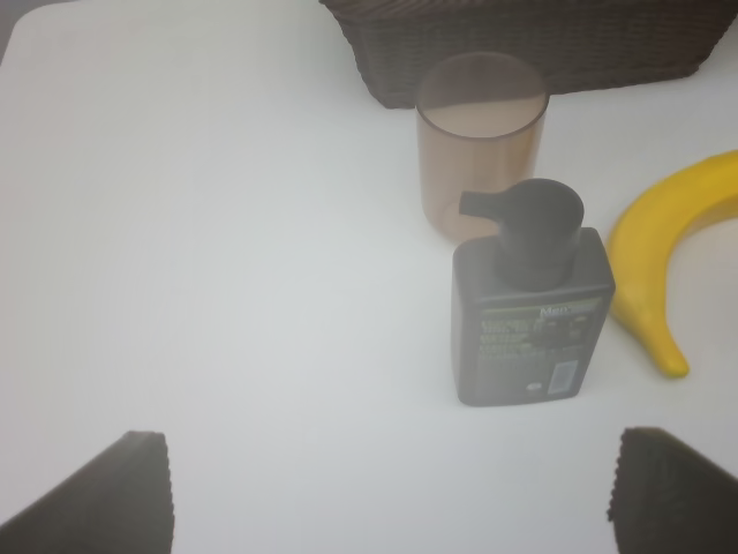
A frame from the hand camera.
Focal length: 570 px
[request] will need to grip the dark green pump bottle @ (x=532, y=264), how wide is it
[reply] Around 6.8 cm.
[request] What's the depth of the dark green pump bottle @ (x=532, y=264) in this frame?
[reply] Around 23.4 cm.
